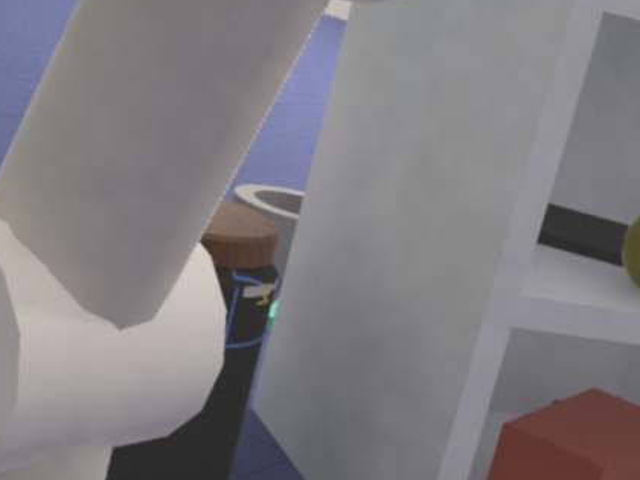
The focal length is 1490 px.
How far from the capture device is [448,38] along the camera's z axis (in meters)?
0.67

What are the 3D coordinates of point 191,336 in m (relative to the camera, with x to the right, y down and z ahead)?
(-0.040, 0.030, 0.464)

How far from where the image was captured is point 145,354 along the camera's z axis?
448 mm

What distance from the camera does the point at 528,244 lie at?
60.0 cm

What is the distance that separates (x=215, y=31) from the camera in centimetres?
39.2

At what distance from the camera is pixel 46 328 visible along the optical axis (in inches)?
16.31

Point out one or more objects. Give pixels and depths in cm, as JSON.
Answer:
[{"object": "box", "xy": [579, 470], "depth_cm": 69.3}]

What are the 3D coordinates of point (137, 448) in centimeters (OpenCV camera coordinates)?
(-7.7, 8.8, 62.5)

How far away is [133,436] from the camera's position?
473mm

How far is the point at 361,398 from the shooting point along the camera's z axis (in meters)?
0.70

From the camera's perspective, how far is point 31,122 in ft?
1.39
